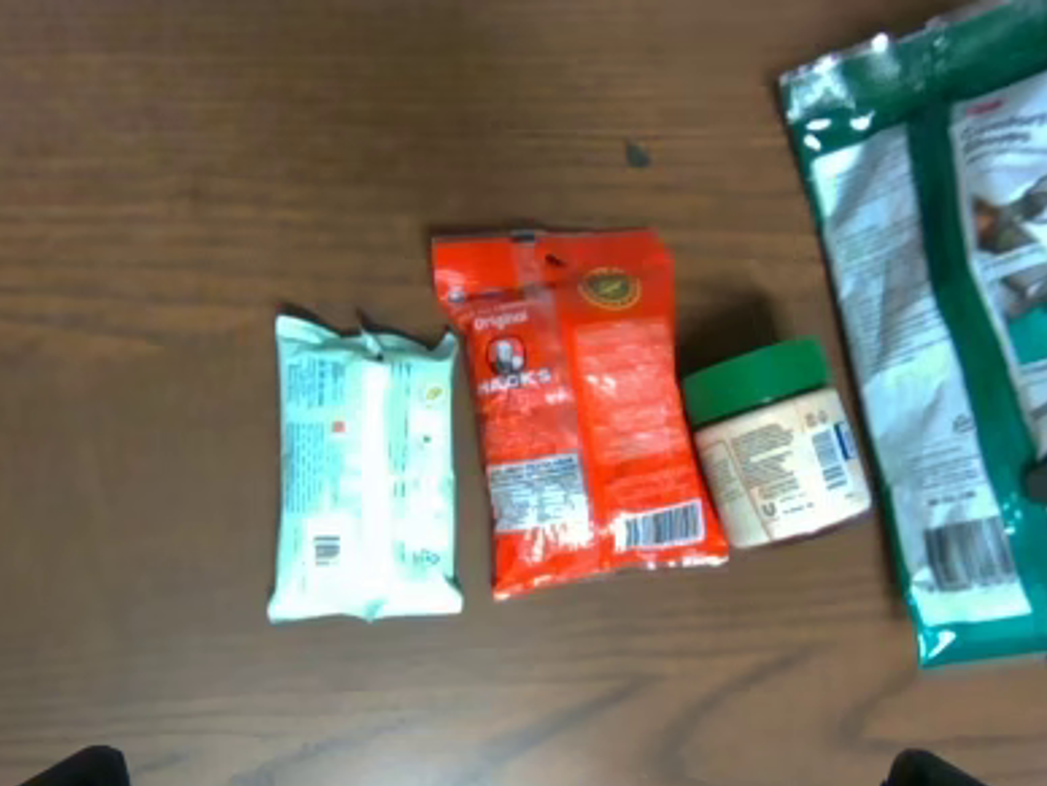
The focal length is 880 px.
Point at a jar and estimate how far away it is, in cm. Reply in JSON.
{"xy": [775, 444], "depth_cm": 37.3}
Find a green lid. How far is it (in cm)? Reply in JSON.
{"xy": [775, 374], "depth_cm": 37.4}
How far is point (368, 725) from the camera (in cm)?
40.3
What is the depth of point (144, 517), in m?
0.39
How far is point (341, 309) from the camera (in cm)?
41.0
